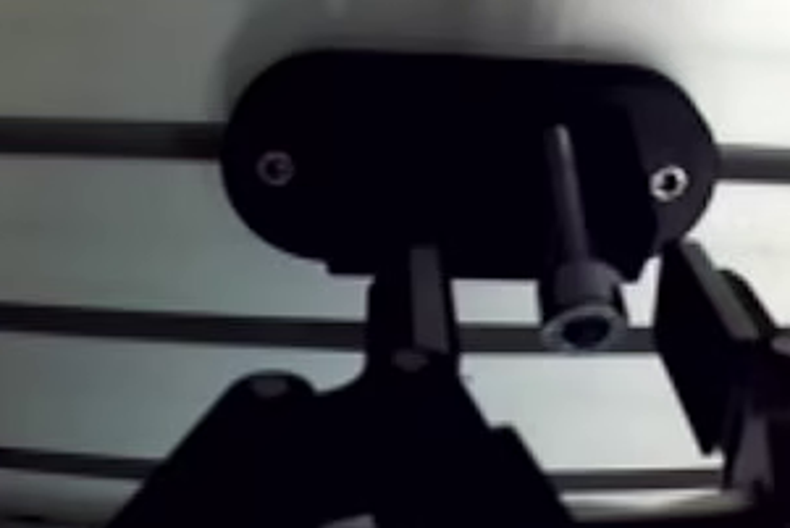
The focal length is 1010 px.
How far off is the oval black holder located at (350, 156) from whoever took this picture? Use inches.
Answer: About 7.9 inches from the camera.
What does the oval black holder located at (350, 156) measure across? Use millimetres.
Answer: I'd put it at 45 millimetres.
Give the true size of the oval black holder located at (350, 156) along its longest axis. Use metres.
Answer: Estimated 0.105 metres.
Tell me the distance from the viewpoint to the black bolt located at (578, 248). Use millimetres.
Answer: Roughly 176 millimetres from the viewpoint.
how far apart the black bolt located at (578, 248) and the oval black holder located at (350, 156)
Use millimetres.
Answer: 51 millimetres
